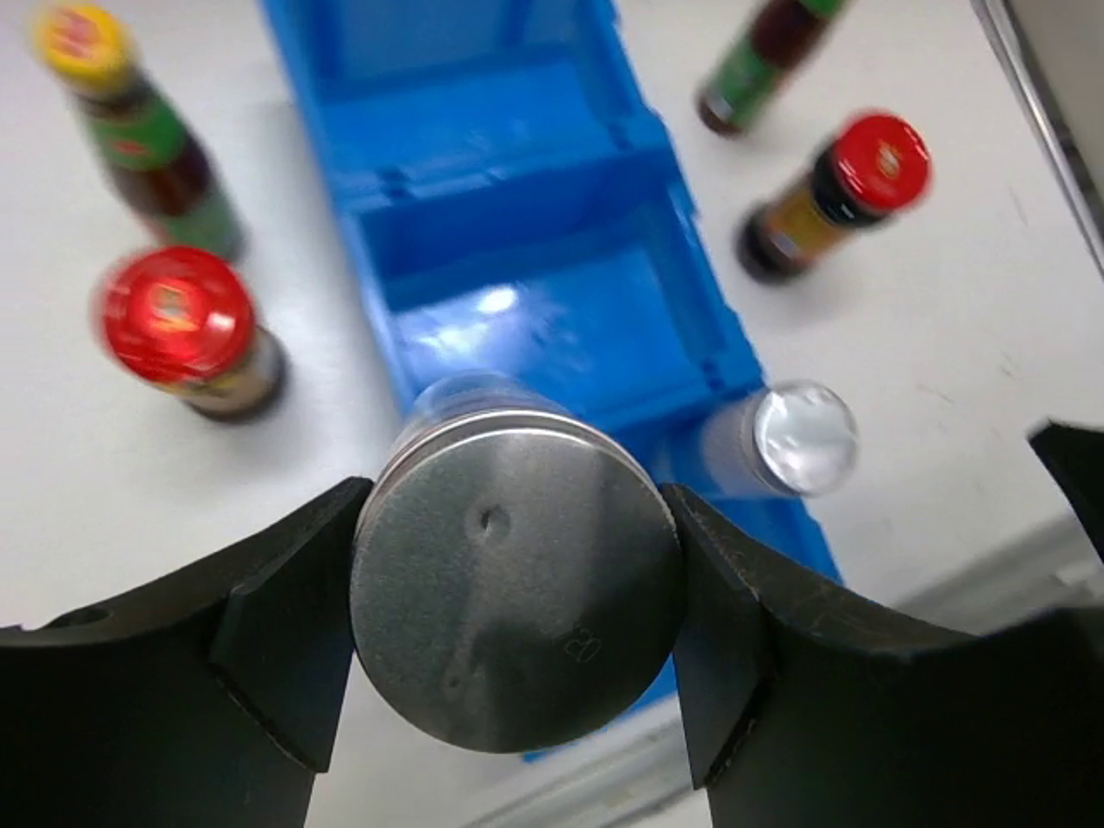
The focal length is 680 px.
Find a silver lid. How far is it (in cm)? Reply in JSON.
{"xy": [514, 587], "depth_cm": 11.2}
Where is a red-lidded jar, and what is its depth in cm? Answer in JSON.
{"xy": [175, 311], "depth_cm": 30.4}
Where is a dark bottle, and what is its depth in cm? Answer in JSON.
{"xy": [159, 168], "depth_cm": 32.6}
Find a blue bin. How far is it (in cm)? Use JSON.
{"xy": [508, 188], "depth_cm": 39.1}
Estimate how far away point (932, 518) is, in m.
0.528
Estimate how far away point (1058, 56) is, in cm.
67.1
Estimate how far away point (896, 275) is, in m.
0.558
